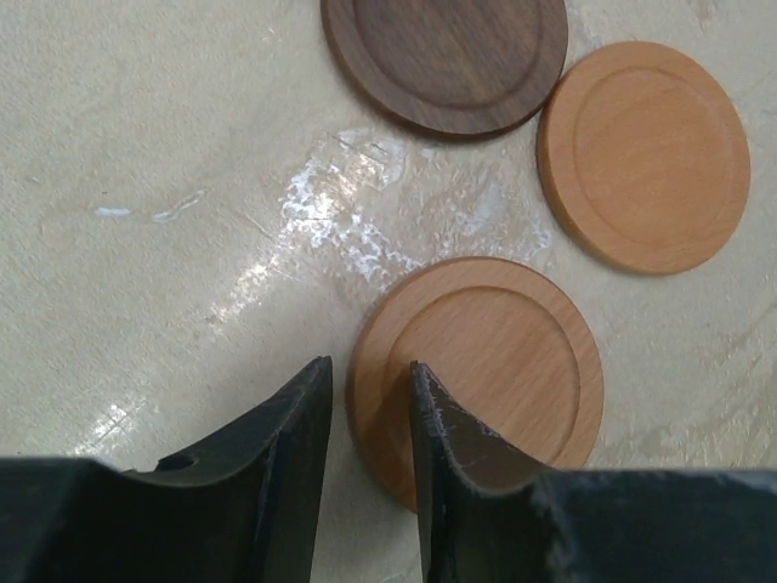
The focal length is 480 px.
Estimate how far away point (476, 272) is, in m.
0.159
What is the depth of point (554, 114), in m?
0.169
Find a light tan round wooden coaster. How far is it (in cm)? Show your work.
Position in the image: (500, 334)
Edge pixels: (347, 407), (594, 341)
Apparent size = sqrt((594 - 347)**2 + (407 - 341)**2) = 256 px
True size ~ 9.0 cm
Depth = focal length * true size / apparent size = 480 * 9.0 / 256 = 16.9 cm
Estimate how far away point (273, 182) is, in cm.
15.3
